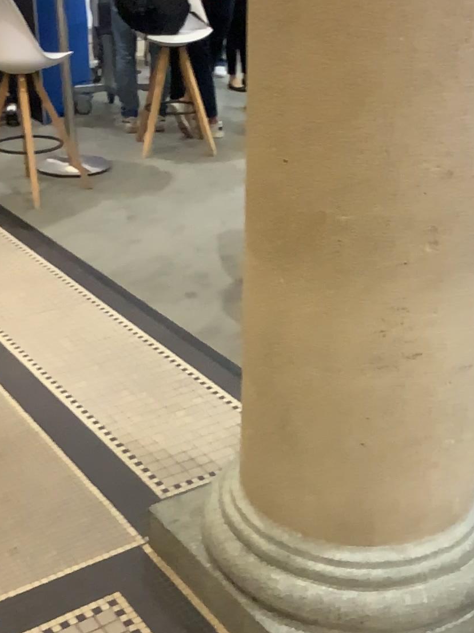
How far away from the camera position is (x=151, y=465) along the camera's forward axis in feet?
8.58

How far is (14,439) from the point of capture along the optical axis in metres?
2.74

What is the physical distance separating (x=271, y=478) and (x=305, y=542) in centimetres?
15

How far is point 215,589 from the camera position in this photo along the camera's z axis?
2.03 meters

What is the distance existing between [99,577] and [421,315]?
3.44ft

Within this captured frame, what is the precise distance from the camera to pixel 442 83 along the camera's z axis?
149 centimetres

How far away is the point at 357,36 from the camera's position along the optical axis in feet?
4.84

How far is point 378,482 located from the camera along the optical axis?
180cm

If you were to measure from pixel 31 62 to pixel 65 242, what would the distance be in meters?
0.99

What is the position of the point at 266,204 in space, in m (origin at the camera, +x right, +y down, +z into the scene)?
(0.05, -0.21, 1.70)

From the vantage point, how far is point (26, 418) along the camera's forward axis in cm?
286

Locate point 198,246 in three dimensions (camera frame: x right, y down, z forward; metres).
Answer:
(-0.18, -0.32, 4.29)

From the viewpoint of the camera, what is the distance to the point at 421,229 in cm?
159

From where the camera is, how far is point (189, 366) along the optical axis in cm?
318

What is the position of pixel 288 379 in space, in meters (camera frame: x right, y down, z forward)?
(0.10, 0.12, 1.79)
